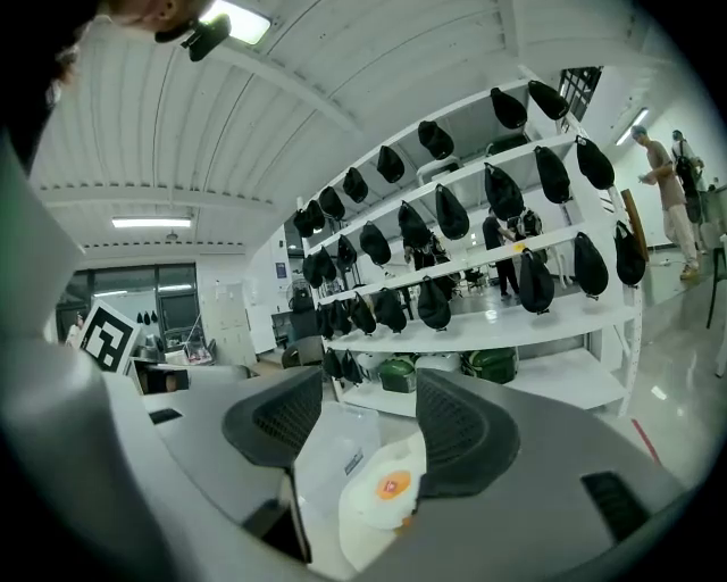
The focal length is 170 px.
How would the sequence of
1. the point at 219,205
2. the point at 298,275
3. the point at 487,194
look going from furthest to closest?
the point at 298,275 > the point at 219,205 > the point at 487,194

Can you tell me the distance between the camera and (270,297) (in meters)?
4.089

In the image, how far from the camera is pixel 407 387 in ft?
3.750

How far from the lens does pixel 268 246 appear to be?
446.8cm

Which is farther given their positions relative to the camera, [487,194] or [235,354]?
[235,354]

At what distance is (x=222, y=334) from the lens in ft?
9.358

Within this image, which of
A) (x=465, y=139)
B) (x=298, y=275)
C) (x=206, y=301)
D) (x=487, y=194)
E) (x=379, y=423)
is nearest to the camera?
(x=487, y=194)

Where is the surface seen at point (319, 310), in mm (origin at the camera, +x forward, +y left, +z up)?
(1308, 350, -194)

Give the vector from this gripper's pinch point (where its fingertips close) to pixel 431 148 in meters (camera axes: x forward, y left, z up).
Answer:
(0.609, -0.346, 0.758)

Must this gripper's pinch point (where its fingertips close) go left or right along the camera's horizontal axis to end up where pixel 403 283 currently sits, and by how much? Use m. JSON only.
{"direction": "right", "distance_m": 0.217}

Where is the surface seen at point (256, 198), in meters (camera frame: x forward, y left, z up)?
(2.397, 1.792, 1.444)

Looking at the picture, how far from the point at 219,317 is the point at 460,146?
14.651 ft

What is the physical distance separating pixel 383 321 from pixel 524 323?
756 mm

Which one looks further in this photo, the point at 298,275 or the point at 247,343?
the point at 298,275

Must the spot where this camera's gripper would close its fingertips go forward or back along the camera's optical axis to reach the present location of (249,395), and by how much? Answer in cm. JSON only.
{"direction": "back", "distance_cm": 5.3}

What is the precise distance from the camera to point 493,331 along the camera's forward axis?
2.428 ft

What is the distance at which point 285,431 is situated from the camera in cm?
6.0

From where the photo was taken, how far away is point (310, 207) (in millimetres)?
1250

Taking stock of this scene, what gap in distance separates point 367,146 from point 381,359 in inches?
96.91

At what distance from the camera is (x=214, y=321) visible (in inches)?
110.26

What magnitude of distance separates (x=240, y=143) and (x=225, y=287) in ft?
9.647

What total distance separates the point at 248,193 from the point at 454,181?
289.3 cm

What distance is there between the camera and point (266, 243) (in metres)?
4.433

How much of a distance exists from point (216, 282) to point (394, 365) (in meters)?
4.079

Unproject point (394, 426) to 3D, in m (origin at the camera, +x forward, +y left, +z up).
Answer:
(1.020, -0.213, -1.004)

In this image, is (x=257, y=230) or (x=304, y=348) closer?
(x=304, y=348)

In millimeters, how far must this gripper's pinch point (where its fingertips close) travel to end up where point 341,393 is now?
1526
